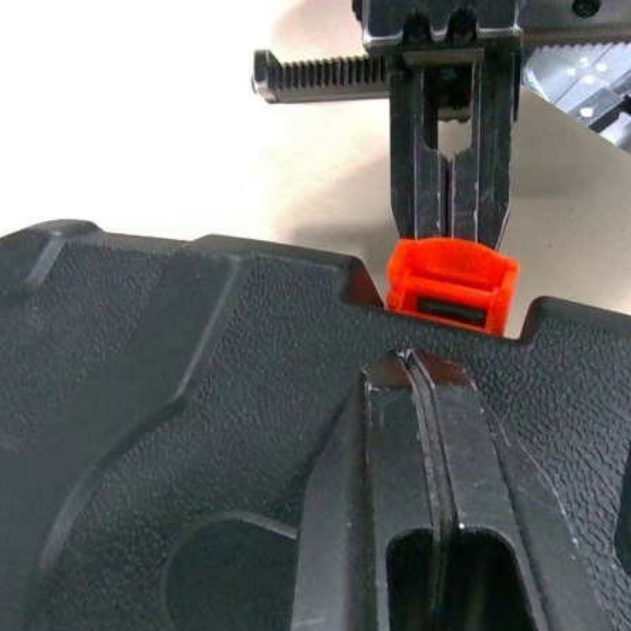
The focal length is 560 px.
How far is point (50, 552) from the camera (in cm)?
10.0
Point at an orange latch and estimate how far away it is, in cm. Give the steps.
Pixel: (451, 282)
Edges: (387, 266), (513, 294)
Apparent span = √((513 − 387)² + (294 − 266)²) = 129 px
Real span ≈ 2.8 cm
Distance = focal length × real span ÷ apparent span = 560 × 2.8 ÷ 129 = 12.2 cm
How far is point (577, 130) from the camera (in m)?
0.187
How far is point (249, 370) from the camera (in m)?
0.110
